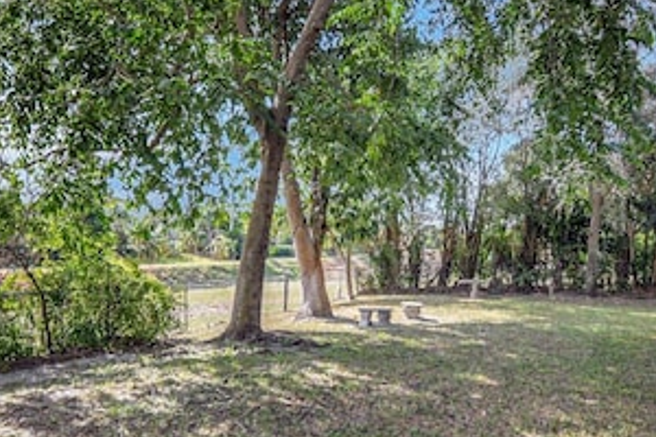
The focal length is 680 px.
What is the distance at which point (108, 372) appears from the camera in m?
7.72

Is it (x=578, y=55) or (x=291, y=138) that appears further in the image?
(x=291, y=138)

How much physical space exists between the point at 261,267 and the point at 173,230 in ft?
5.07

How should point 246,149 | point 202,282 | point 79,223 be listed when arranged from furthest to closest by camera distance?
point 202,282
point 246,149
point 79,223

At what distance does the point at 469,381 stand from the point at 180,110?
4.46 meters

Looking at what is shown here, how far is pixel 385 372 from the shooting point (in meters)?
8.05

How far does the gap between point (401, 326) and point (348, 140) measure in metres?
5.03

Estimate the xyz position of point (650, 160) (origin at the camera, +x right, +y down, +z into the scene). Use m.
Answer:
(8.64, -1.53, 19.15)

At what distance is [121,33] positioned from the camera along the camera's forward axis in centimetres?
719

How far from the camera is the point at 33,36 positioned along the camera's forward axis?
7.04 meters

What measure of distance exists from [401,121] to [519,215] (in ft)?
43.7

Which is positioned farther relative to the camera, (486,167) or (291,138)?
(486,167)

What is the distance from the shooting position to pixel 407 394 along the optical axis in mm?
6933

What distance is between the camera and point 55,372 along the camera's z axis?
7785 millimetres

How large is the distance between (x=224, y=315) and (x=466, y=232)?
9.94m

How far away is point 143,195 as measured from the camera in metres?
8.06

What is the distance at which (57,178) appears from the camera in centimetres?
716

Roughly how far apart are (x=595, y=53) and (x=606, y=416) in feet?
11.0

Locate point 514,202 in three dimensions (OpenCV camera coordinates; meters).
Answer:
(5.55, -0.46, 20.94)

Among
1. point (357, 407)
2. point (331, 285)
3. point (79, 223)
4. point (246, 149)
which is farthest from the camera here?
point (331, 285)

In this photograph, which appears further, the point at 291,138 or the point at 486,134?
the point at 486,134

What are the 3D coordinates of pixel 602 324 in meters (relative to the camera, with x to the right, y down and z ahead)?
(5.38, 2.12, 13.83)

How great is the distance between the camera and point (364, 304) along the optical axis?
1758cm
